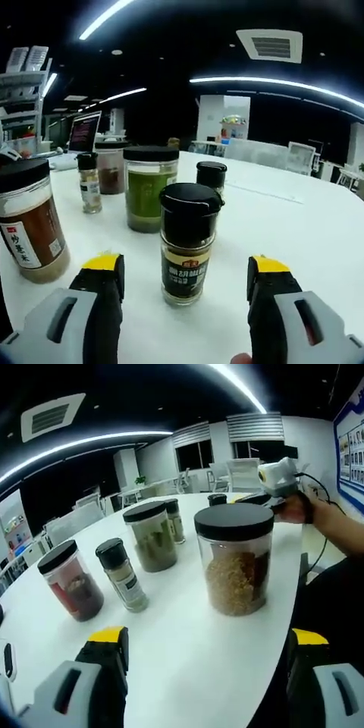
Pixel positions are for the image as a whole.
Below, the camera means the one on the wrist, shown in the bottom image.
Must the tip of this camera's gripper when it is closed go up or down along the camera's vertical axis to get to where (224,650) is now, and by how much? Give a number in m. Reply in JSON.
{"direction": "down", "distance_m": 0.053}

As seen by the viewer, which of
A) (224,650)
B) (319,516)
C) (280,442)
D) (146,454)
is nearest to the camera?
(224,650)

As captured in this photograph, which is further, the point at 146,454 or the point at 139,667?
the point at 146,454

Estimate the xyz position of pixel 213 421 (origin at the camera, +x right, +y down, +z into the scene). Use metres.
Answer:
(0.748, -3.628, 3.541)

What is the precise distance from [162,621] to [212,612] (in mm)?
69

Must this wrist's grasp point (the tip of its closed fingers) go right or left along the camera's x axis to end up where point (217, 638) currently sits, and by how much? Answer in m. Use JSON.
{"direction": "right", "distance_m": 0.026}

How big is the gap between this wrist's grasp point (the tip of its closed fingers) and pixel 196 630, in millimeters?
70

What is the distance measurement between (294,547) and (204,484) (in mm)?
4639

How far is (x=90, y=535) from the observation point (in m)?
0.740

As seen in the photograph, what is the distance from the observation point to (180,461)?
4.867m

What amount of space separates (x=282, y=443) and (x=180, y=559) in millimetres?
4466

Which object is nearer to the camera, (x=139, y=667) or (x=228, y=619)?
(x=139, y=667)

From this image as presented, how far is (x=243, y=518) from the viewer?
138 mm

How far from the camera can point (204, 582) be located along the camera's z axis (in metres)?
0.251

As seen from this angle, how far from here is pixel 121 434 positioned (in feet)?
11.193

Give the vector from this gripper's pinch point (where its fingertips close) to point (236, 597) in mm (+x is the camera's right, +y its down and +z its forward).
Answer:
(46, -3, 44)

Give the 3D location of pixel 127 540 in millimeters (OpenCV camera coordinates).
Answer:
(-182, -18, 506)

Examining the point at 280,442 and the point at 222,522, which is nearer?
the point at 222,522

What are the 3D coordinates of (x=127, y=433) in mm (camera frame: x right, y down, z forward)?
(-1657, -3177, 3498)

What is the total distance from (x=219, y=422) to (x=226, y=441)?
647 mm

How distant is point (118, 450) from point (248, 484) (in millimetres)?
5633

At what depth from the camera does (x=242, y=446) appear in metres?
3.555

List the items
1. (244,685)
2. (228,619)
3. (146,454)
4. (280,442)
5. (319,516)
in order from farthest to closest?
(146,454), (280,442), (319,516), (228,619), (244,685)

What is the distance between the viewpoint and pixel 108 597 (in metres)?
0.266

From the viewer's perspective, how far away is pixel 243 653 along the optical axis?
0.131m

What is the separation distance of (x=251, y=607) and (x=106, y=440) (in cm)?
532.6

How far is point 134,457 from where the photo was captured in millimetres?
5693
